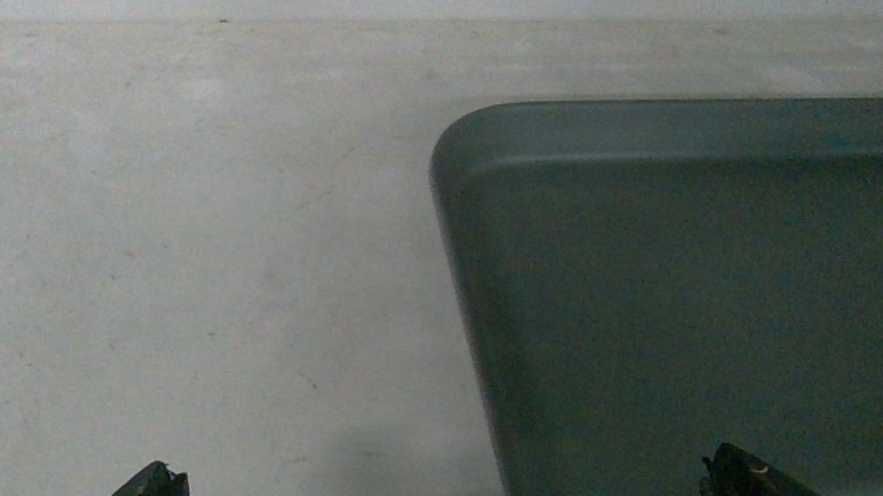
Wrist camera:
How far forward of the tool tip is the tray at x=667, y=262, along the tool axis?
a. 17.8 cm
b. 9.8 cm
Answer: b
Is the tray at x=667, y=262 left or right of the gripper, and by how much?
a. 7.6 cm right
b. 7.6 cm left
Answer: a
